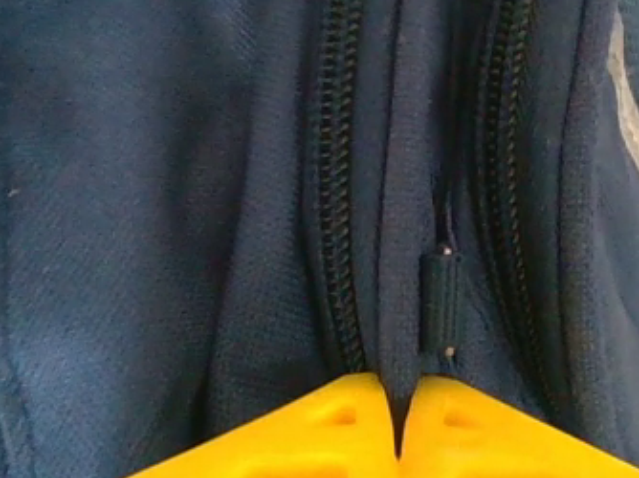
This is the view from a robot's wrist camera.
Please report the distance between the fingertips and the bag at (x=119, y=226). Looks like 43mm.
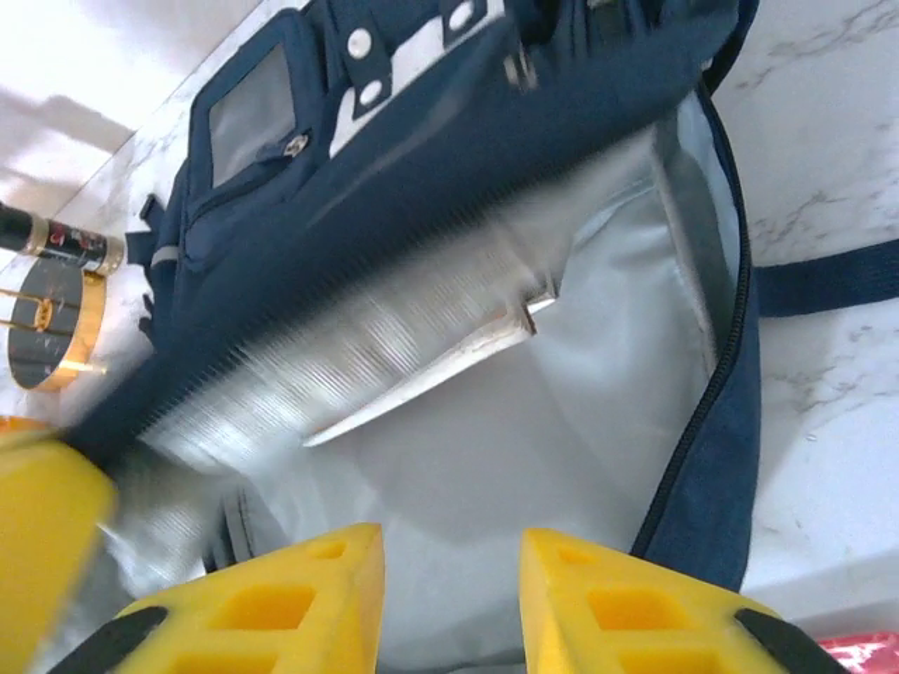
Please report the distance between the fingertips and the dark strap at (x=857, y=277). Looks like 222mm.
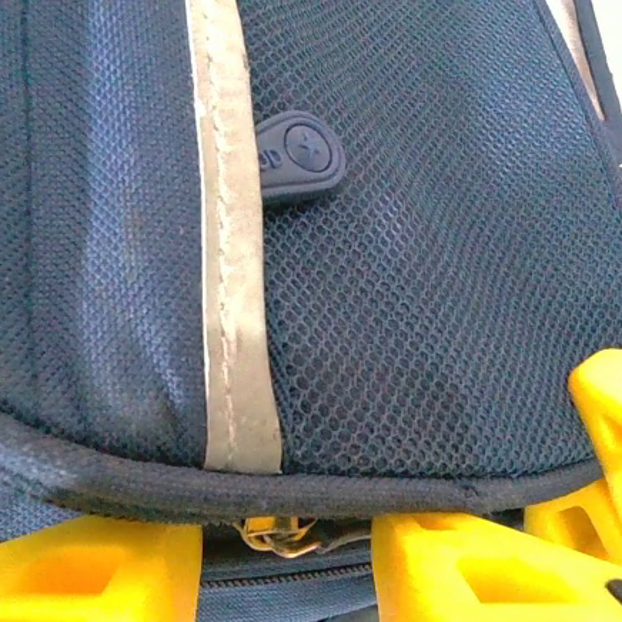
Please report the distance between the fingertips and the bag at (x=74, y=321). Looks like 49mm.
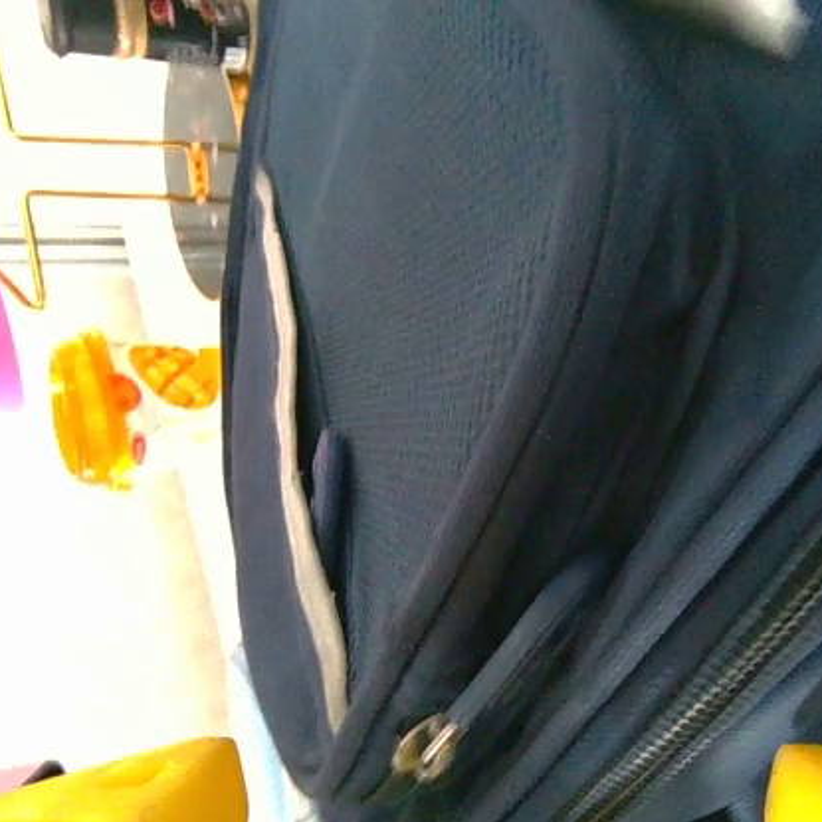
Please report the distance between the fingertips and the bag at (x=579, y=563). Looks like 28mm.
